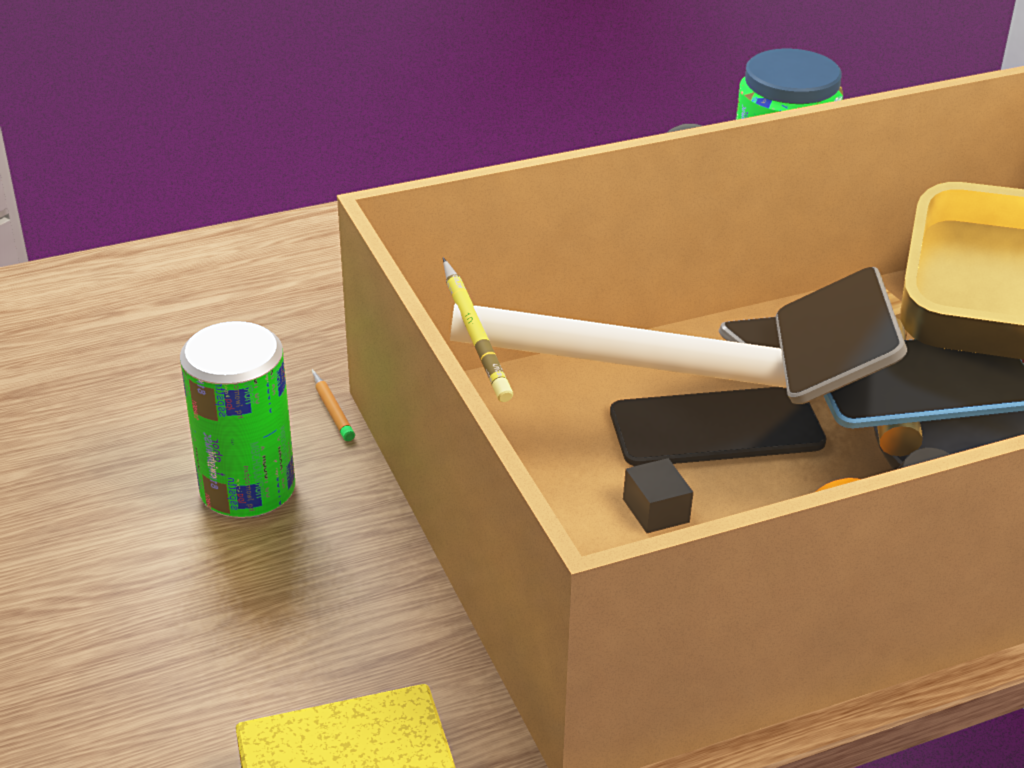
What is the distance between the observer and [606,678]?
0.840 m

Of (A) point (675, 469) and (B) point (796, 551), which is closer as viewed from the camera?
(B) point (796, 551)

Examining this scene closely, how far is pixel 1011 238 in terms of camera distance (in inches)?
42.68

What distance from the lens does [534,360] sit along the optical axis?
1209mm

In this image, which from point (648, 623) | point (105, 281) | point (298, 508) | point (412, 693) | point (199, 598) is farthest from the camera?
point (105, 281)

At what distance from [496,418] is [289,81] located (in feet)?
7.141

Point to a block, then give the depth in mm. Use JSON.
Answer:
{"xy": [657, 495], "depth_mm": 1042}

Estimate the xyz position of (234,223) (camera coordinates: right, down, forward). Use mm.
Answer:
(-243, -140, 1372)

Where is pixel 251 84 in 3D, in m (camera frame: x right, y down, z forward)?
(-0.527, -0.606, 3.172)

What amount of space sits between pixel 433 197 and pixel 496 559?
304 mm

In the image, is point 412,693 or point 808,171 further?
point 808,171

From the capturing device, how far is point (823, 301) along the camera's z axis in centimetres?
106.9

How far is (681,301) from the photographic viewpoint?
1.242m

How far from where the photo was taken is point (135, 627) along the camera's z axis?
3.226 ft

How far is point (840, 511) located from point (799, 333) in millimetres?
231

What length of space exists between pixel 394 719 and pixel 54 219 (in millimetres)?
2062

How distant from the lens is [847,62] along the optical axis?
328.2cm

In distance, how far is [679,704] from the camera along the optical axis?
2.883ft
